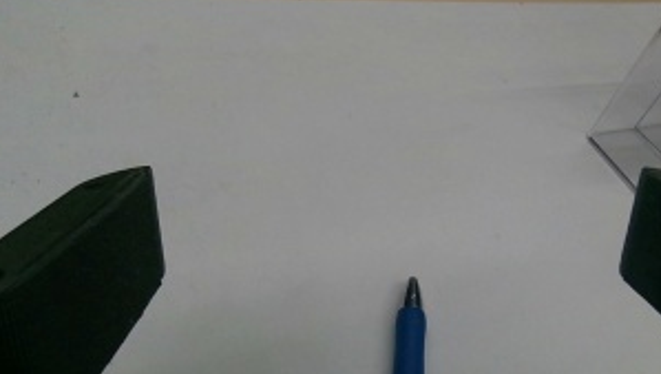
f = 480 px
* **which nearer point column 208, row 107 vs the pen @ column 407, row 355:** pen @ column 407, row 355
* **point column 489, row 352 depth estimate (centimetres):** 18.8
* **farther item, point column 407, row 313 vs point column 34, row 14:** point column 34, row 14
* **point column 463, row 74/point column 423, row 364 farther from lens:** point column 463, row 74
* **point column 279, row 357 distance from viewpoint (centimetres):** 17.8
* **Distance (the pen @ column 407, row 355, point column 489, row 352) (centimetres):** 3.8
